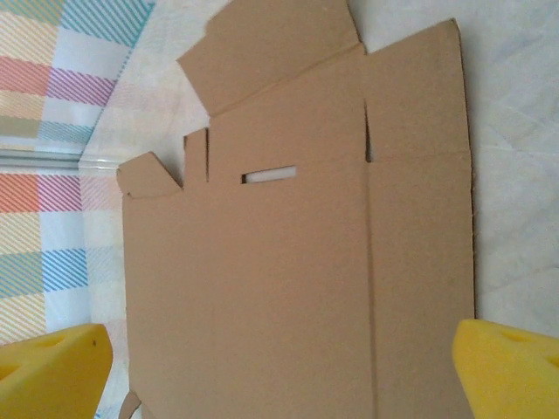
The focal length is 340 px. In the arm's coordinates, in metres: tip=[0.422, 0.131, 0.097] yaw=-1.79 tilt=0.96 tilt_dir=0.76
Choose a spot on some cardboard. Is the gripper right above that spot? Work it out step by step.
Cardboard: pixel (307, 294)
Where the gripper would land: (431, 292)
Offset right in the picture ≈ -0.076 m
Offset up in the picture ≈ -0.013 m
Picture right, in the arm's axes = (cos(yaw), sin(yaw)) = (cos(-1.79), sin(-1.79)) = (-0.217, -0.976)
Picture up, in the arm's axes = (-sin(yaw), cos(yaw)) = (0.976, -0.217)
Move = offset right × picture right + offset up × picture up = -0.076 × (-0.217, -0.976) + (-0.013) × (0.976, -0.217) = (0.004, 0.077) m
New position = tip + move = (0.422, 0.131) + (0.004, 0.077) = (0.426, 0.208) m
Length of the move = √(0.004² + 0.077²) = 0.077 m
Lined up (within 0.02 m)? 0.077 ≥ 0.02, so no
